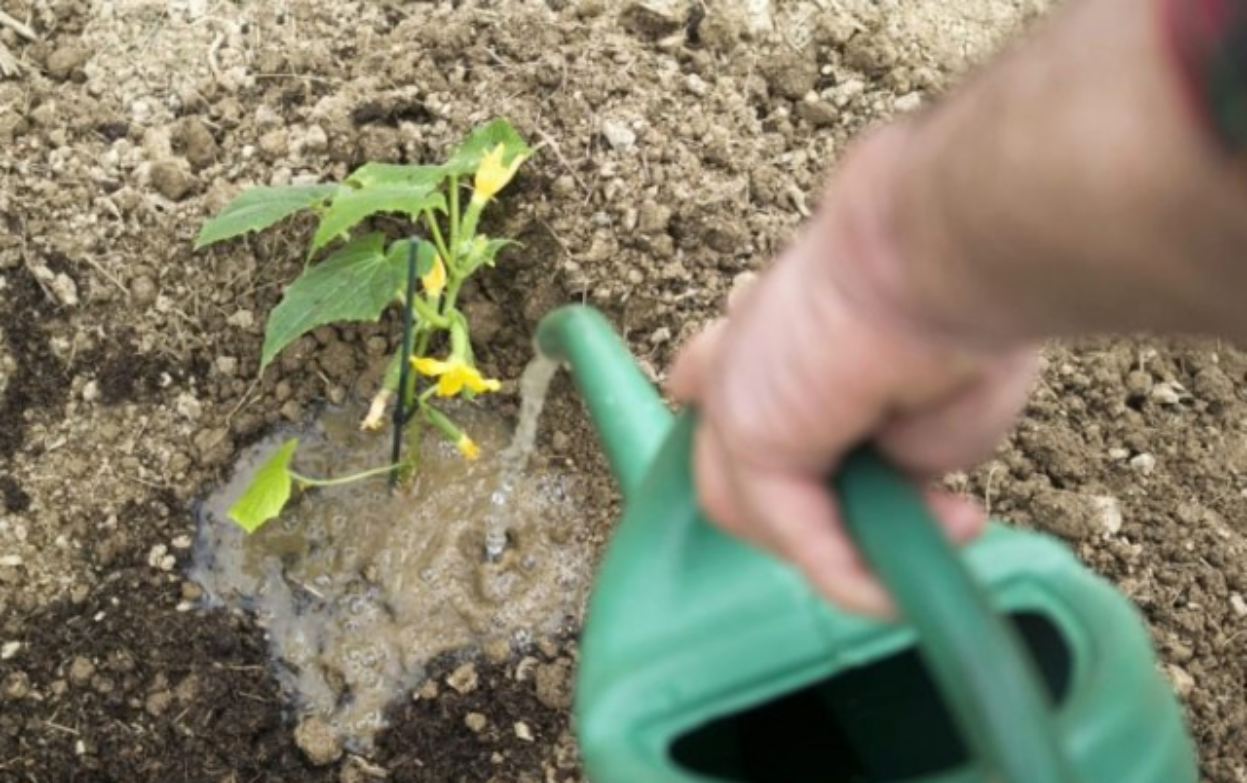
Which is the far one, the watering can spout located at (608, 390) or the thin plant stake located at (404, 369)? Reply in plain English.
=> the thin plant stake
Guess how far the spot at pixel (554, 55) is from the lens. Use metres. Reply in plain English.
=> Estimated at 1.35 m.
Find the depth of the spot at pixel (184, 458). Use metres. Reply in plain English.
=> Maybe 1.28 m.
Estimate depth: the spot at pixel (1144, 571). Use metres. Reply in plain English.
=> 1.22 m from the camera.
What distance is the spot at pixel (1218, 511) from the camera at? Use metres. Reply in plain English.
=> 1.25 m.
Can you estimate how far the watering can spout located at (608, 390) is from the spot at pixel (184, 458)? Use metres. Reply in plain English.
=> approx 0.44 m
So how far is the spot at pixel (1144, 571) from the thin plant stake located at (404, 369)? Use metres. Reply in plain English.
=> Estimated: 0.44 m.
